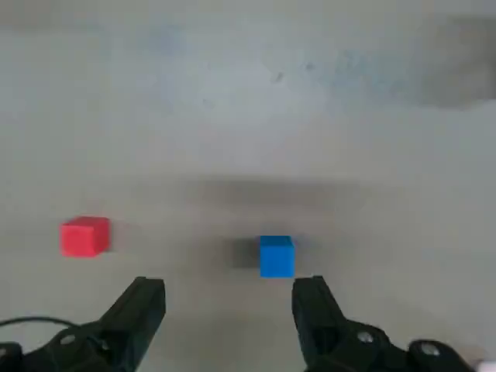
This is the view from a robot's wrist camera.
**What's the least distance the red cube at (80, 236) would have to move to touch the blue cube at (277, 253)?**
17.0 cm

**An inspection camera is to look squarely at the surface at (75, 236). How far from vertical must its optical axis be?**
1°

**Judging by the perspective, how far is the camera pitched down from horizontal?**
81°

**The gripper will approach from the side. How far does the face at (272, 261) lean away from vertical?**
84°

